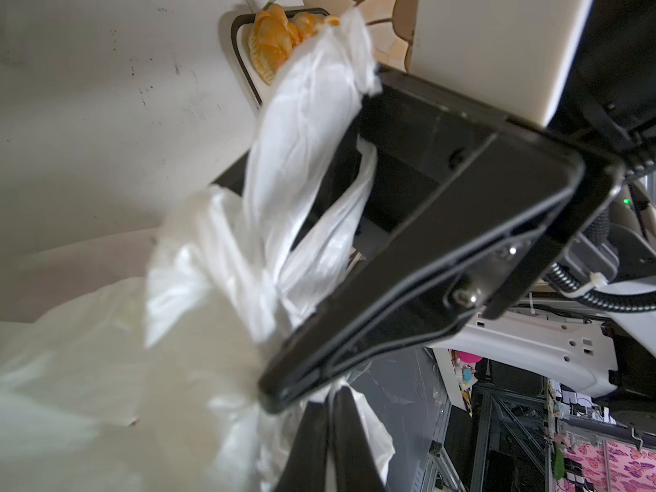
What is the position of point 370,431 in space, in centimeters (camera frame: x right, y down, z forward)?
(3.3, 13.1, 20.6)

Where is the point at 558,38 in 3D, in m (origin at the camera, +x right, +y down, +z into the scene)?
(0.055, -0.047, 0.064)

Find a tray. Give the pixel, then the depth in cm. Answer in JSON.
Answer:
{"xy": [243, 64], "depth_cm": 34.6}

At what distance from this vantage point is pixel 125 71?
0.27 m

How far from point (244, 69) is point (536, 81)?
14.12 inches

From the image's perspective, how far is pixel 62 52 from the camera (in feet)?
0.77

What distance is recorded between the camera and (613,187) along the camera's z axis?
0.226 ft

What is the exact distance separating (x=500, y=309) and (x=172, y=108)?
1.113ft

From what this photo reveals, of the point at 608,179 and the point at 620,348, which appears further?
the point at 620,348

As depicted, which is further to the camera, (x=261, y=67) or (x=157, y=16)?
(x=261, y=67)

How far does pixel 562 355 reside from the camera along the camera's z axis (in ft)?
0.96

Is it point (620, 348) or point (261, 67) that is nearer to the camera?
point (620, 348)

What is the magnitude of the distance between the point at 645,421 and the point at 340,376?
366mm

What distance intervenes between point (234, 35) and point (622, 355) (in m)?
0.55

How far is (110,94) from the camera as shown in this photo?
255mm

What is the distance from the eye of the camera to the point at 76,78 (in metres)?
0.24

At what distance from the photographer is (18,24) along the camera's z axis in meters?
0.22

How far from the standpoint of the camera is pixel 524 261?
0.279 ft
